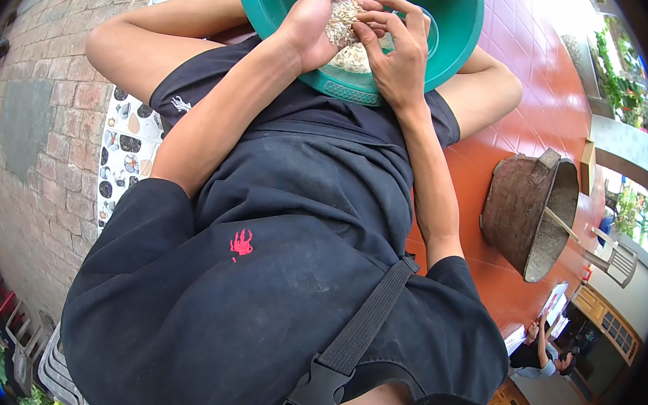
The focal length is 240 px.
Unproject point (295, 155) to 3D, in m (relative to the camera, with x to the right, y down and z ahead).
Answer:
(-0.029, -0.050, 0.242)

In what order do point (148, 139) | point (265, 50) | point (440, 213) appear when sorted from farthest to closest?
point (148, 139)
point (440, 213)
point (265, 50)

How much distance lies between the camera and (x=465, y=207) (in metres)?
0.551

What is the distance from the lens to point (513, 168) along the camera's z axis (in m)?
0.463

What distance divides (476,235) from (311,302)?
63.6 cm

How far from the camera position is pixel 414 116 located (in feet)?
0.857

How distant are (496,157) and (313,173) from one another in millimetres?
574

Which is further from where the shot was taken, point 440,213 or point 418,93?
point 440,213

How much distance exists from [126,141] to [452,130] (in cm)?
76.1

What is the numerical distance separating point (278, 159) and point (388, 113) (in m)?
0.168

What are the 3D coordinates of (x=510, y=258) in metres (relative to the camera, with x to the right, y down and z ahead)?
(0.501, 0.144, 0.465)

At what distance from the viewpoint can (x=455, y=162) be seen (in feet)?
1.651

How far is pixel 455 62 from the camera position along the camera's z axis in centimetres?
26.7

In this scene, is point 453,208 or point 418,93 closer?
point 418,93

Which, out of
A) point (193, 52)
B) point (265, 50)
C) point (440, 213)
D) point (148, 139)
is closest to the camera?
point (265, 50)

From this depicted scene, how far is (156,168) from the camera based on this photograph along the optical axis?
23.2cm

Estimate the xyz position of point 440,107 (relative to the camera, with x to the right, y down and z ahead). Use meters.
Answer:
(0.189, -0.153, 0.321)

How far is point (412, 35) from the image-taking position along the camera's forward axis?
19.7 centimetres

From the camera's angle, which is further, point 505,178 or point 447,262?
point 505,178

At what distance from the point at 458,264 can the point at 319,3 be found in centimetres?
36.5

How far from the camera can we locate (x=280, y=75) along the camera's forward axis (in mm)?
210

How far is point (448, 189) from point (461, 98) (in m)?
0.164

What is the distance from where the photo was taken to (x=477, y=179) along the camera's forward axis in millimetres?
520
